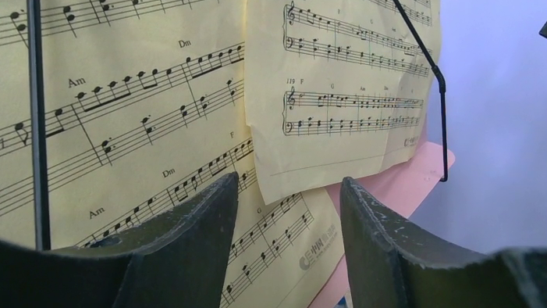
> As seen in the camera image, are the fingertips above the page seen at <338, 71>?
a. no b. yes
a. no
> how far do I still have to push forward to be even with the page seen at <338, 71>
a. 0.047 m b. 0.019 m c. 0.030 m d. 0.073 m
d. 0.073 m
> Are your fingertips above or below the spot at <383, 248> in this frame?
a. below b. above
b. above
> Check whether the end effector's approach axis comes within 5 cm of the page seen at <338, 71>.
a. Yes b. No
a. Yes
